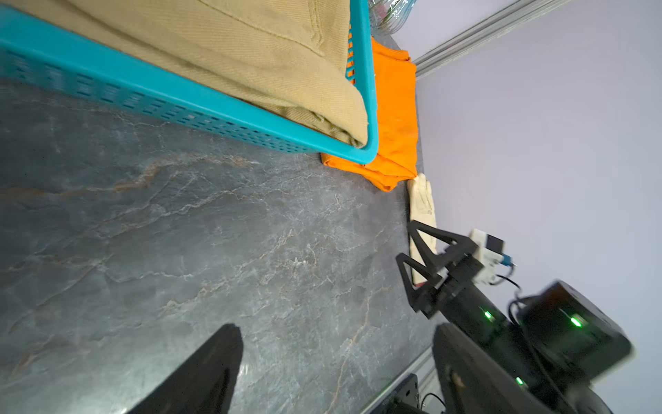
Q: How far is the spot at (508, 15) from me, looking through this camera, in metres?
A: approximately 0.561 meters
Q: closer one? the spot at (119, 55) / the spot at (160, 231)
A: the spot at (119, 55)
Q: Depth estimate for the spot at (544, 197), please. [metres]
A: approximately 0.511 meters
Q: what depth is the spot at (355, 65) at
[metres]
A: approximately 0.246 meters
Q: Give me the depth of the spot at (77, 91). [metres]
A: approximately 0.145 meters
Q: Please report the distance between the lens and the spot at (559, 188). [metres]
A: approximately 0.497 meters
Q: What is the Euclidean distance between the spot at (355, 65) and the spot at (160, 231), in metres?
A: approximately 0.234 meters
